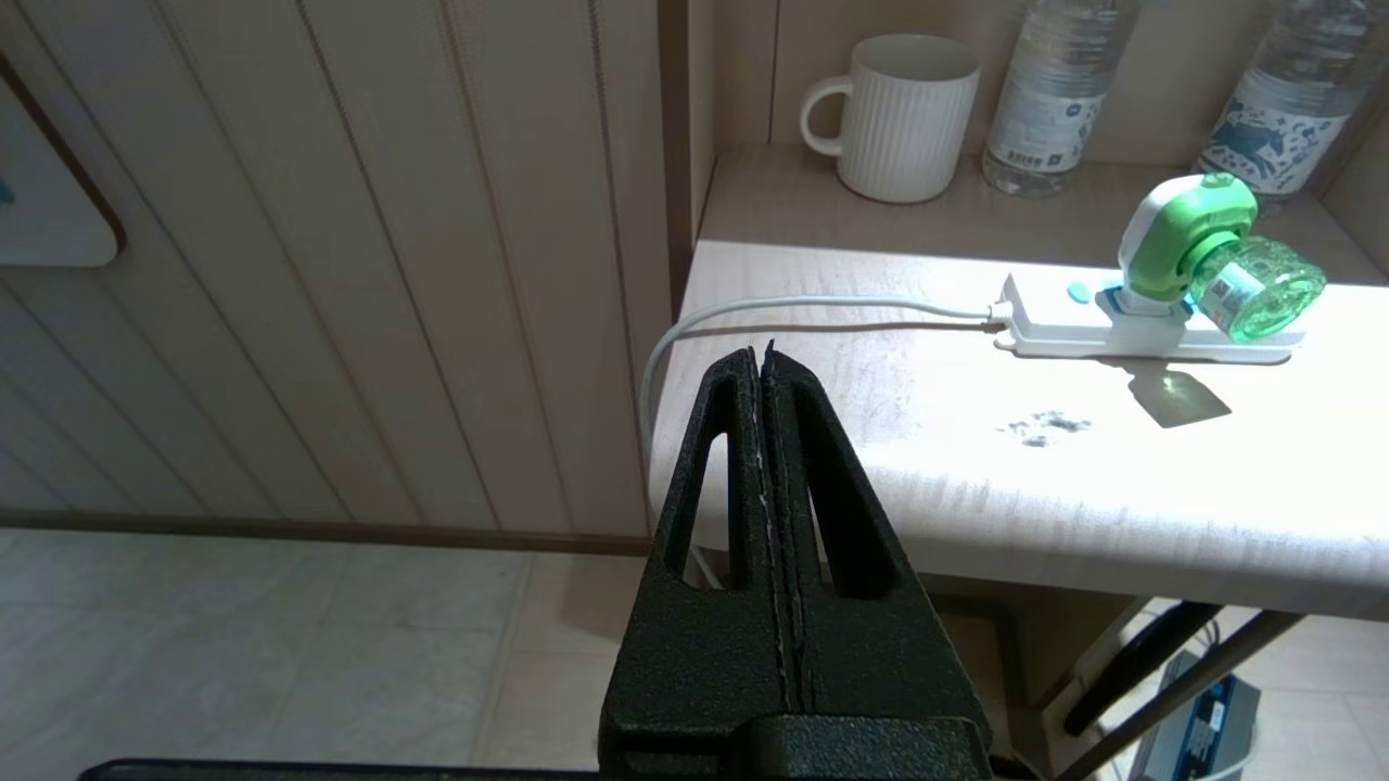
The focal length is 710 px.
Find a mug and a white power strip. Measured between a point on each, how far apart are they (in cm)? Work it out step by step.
Mug: at (908, 85), depth ≈ 48.0 cm
White power strip: at (1063, 318), depth ≈ 40.6 cm
Gap across the image ≈ 18.1 cm
Depth gap = 48.0 - 40.6 = 7.4 cm
Distance = sqrt(gap across the image^2 + depth gap^2) = sqrt(18.1^2 + 7.4^2) = 19.6 cm
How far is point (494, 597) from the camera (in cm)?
125.6
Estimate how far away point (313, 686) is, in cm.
115.5
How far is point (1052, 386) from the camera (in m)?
0.401
